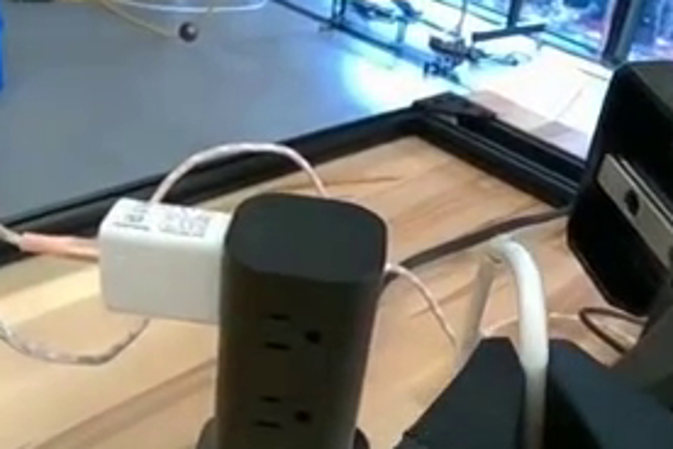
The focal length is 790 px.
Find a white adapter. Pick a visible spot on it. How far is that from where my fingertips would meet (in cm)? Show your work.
Where the fingertips would meet: at (512, 388), depth: about 11.0 cm
White adapter: at (164, 240), depth: about 29.5 cm
Forward = object depth - fingertip depth = 29.5 - 11.0 = 18.5 cm
Right of the fingertips: about -11.3 cm
Down from the fingertips: about -2.3 cm
Distance = sqrt(forward^2 + right^2 + down^2) = sqrt(18.5^2 + (-11.3)^2 + (-2.3)^2) = 21.8 cm
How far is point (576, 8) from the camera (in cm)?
357.3
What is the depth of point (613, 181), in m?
0.202
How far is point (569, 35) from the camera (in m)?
3.630
